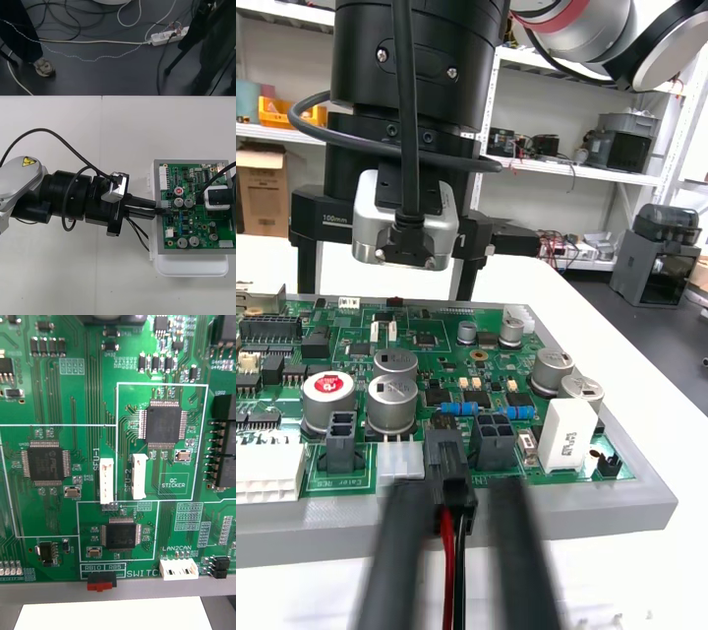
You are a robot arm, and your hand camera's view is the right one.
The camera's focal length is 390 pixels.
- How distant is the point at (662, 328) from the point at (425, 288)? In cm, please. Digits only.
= 205.1
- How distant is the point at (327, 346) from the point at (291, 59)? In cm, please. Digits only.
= 281.9
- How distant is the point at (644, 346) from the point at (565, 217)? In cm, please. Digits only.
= 132.4
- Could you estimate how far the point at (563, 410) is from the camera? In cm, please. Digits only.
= 13.2
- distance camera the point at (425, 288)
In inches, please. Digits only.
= 25.9
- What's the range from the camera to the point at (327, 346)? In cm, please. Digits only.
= 18.7
